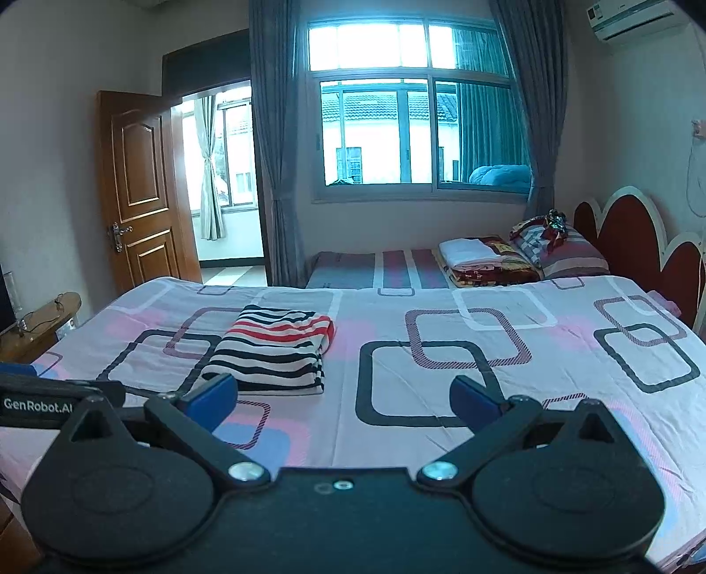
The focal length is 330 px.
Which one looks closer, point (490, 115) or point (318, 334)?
point (318, 334)

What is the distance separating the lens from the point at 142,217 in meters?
1.915

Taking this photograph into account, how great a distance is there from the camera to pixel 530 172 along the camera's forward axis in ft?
6.646

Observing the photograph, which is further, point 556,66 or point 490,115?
point 490,115

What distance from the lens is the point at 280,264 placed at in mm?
2290

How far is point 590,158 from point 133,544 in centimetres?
271.4

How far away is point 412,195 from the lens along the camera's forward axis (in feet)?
7.192

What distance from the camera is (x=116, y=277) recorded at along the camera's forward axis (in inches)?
71.29

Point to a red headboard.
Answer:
[639, 233]

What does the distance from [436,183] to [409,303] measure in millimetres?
1639

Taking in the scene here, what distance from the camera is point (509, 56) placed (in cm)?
160.3

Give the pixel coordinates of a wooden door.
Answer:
(141, 186)

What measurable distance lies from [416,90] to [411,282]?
7.198ft

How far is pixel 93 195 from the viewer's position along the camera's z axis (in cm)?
155.3

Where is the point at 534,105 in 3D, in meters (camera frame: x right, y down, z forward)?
(1.312, -1.363, 1.715)

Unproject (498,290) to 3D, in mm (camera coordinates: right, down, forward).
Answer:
(447, -28, 894)

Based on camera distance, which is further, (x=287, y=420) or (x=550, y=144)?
(x=550, y=144)

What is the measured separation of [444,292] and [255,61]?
2041 mm

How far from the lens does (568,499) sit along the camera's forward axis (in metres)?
0.042
